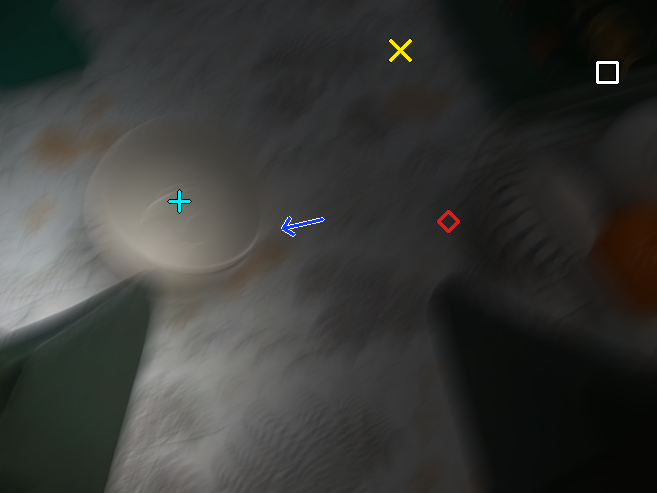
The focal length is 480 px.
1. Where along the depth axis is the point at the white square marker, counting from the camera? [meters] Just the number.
0.575
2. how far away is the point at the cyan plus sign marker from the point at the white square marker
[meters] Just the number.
0.521
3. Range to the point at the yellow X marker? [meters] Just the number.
0.579
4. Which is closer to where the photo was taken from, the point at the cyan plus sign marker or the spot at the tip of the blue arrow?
point at the cyan plus sign marker
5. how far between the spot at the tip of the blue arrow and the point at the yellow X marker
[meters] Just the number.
0.297
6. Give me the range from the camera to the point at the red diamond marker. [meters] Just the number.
0.485
